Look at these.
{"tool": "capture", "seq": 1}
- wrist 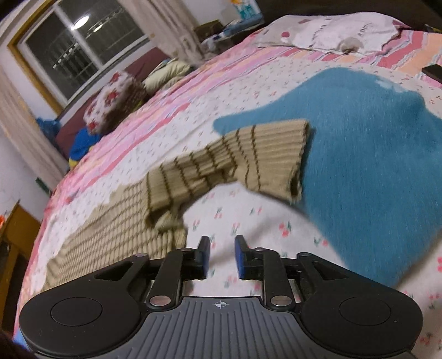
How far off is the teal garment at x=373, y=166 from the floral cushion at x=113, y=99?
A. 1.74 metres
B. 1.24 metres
A

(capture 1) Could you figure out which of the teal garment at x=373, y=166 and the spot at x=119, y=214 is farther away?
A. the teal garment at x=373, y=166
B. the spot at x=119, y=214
B

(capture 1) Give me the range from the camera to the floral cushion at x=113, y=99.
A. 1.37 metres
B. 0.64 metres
A

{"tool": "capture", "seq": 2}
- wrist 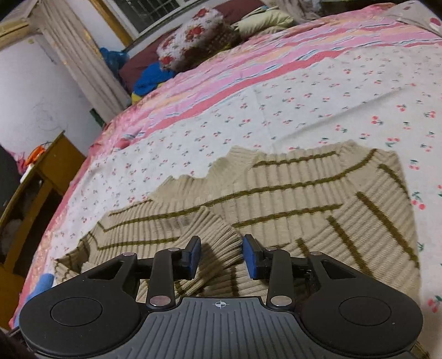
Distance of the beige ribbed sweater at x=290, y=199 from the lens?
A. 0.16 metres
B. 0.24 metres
A

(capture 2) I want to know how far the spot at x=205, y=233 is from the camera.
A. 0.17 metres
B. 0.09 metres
A

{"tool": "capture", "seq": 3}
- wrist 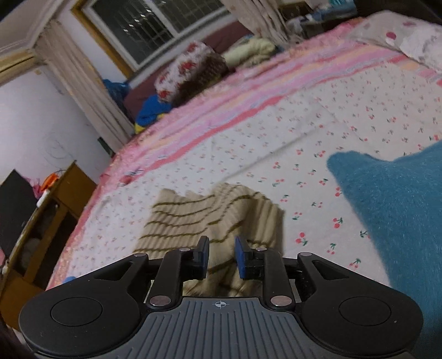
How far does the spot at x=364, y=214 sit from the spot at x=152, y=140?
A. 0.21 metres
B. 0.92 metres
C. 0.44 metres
B

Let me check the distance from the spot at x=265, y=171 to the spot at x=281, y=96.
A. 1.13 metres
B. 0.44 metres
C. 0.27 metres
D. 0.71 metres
C

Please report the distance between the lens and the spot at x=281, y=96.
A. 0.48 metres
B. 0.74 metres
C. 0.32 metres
A

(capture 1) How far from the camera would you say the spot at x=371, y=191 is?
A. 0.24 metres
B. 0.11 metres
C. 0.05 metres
B

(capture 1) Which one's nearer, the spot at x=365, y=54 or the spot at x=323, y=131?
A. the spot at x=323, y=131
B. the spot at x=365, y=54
A

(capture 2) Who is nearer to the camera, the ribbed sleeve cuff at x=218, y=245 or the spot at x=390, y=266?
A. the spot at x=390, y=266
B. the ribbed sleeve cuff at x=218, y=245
A

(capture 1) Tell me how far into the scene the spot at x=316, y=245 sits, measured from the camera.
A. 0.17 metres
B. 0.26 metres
A

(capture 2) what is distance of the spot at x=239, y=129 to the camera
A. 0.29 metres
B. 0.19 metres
A

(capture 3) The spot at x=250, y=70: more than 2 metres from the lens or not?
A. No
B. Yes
A

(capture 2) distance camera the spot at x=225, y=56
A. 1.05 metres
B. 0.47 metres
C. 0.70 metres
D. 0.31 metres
C

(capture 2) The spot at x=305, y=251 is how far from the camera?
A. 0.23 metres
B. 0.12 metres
B

